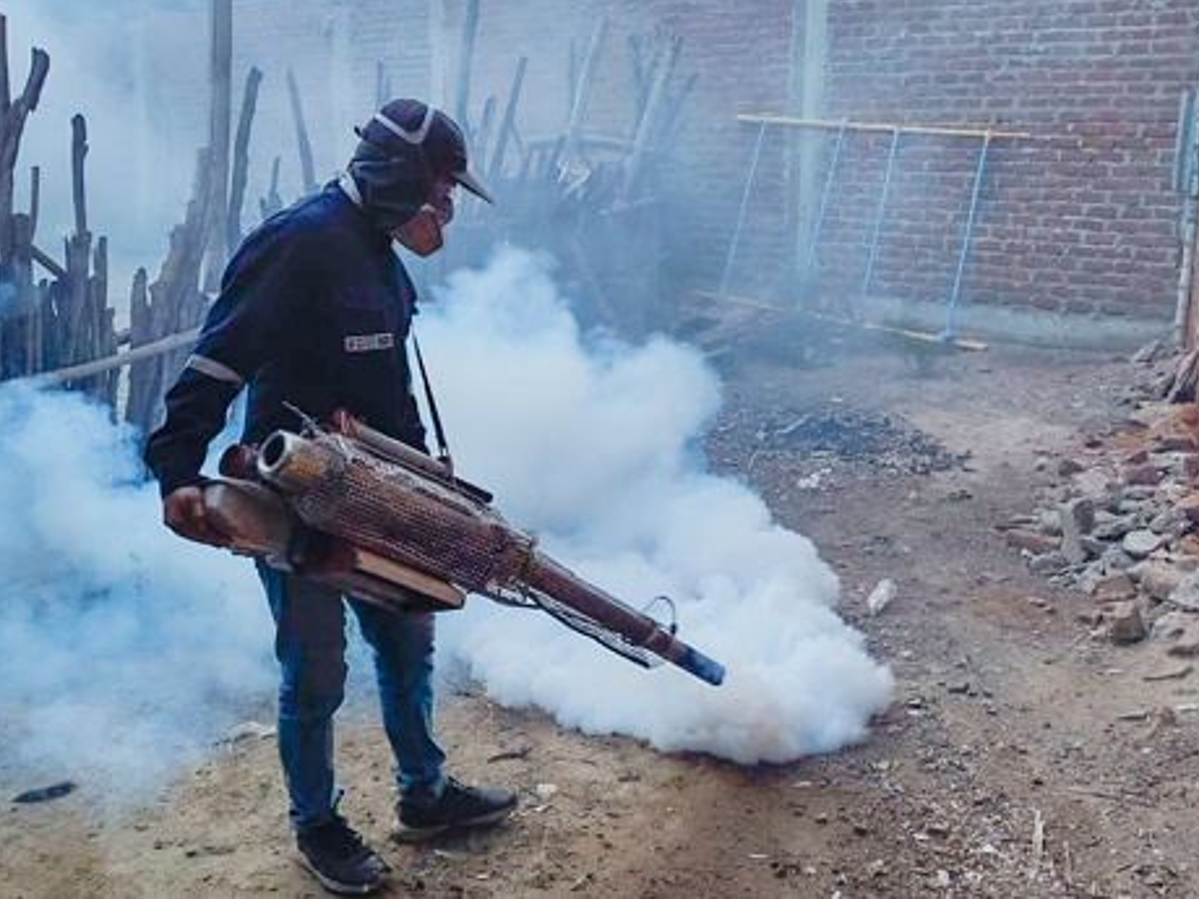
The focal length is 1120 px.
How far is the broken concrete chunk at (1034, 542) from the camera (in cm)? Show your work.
Edge pixels: (1005, 534), (1061, 547)
Actual span: about 29.9 cm
Apparent span = sqrt((1061 - 1005)^2 + (547 - 534)^2) = 57 px
Distance from the camera = focal length * actual span / apparent span = 1120 * 29.9 / 57 = 587.5 cm
